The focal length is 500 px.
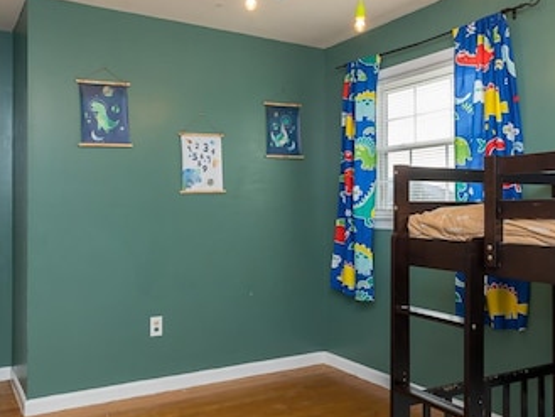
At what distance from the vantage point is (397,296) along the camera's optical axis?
2.10 metres

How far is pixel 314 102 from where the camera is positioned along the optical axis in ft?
13.3

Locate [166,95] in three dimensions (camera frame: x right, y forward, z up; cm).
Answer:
(-77, 333, 77)

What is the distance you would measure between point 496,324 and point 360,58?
2.05m

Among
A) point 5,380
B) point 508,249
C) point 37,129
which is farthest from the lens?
point 5,380

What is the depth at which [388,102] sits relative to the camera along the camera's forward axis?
3.62 m

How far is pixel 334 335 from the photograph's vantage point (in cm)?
398

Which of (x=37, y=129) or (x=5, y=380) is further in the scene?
(x=5, y=380)

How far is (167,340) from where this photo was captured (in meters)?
3.33

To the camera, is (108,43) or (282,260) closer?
(108,43)

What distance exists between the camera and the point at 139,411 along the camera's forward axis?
2.96 metres

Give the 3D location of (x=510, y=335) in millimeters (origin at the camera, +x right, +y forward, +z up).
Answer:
(1231, 2880, -684)

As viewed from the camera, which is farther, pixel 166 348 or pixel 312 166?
pixel 312 166

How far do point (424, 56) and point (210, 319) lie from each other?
225 cm

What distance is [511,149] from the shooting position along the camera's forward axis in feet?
9.15

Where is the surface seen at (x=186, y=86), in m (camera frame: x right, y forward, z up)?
(-0.65, 3.42, 0.85)

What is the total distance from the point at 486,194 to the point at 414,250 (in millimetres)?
378

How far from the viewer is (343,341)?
390 cm

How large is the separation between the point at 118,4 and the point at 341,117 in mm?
1793

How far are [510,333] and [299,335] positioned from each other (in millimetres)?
1549

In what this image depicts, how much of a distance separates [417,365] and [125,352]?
74.8 inches

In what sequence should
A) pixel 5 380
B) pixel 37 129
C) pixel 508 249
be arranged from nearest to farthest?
1. pixel 508 249
2. pixel 37 129
3. pixel 5 380

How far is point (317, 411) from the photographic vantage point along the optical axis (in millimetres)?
3094
